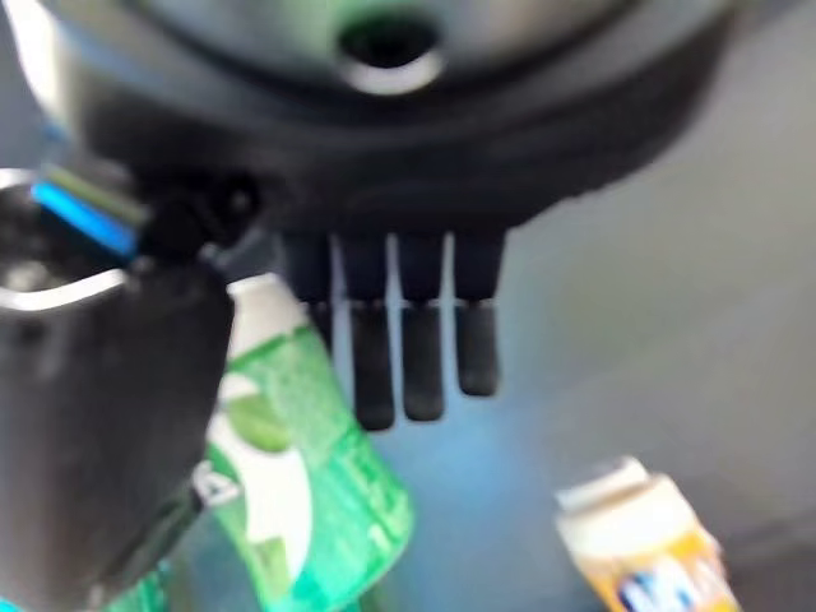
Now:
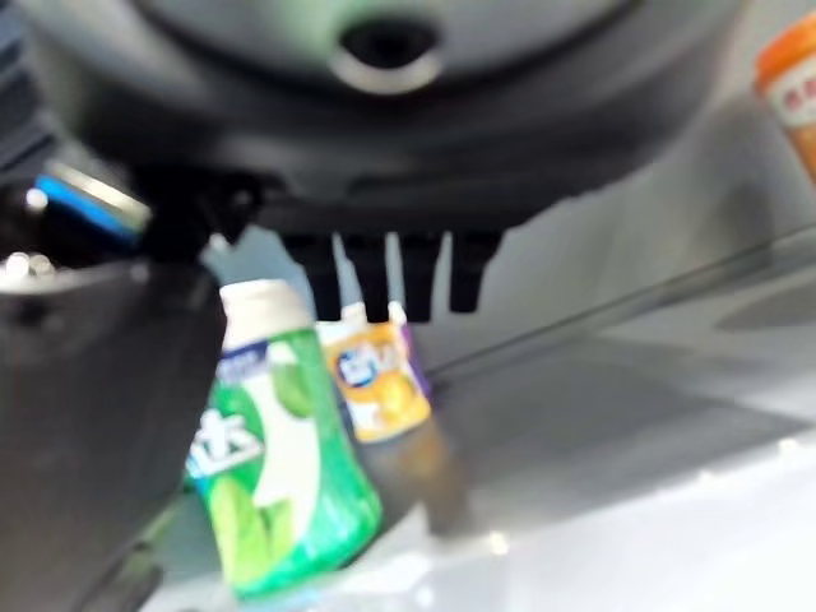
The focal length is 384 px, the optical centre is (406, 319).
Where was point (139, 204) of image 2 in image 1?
moved
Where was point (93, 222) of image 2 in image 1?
moved
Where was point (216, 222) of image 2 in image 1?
on the gripper
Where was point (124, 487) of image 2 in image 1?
on the gripper
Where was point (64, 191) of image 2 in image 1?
moved
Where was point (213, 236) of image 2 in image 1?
on the gripper
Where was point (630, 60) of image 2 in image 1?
on the gripper
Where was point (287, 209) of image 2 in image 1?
on the gripper
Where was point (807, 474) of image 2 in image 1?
out of view
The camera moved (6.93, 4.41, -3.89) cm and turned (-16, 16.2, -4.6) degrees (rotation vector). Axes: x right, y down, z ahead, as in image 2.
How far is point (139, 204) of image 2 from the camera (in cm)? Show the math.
Match in image 1: it moved, so can't triangulate
Depth by eye ≈ 5.8 cm
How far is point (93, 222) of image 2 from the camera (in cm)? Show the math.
Match in image 1: it moved, so can't triangulate
Depth by eye ≈ 5.7 cm
